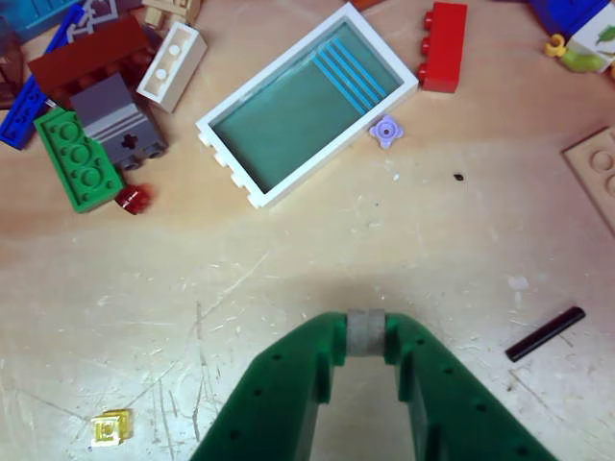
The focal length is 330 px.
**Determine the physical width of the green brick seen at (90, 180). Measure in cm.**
Roughly 2.4 cm

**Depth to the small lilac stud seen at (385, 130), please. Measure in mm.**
Roughly 156 mm

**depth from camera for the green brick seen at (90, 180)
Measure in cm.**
Roughly 15.3 cm

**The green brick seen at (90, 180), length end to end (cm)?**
Roughly 5.1 cm

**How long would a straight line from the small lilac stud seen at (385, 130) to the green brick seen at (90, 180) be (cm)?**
Roughly 13.8 cm

